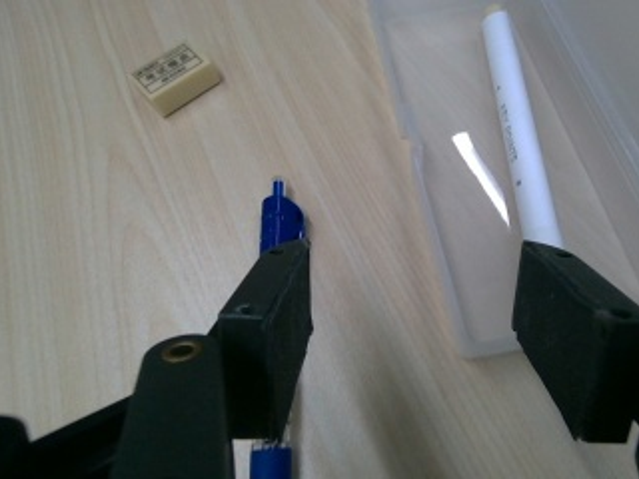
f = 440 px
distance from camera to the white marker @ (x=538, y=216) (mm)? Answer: The depth is 149 mm.
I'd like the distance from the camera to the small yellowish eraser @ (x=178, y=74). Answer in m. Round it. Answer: It's 0.19 m away.
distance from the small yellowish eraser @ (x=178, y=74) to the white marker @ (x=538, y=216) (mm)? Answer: Around 162 mm, point to point.
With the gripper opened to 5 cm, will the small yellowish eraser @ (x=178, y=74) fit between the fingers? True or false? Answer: True.
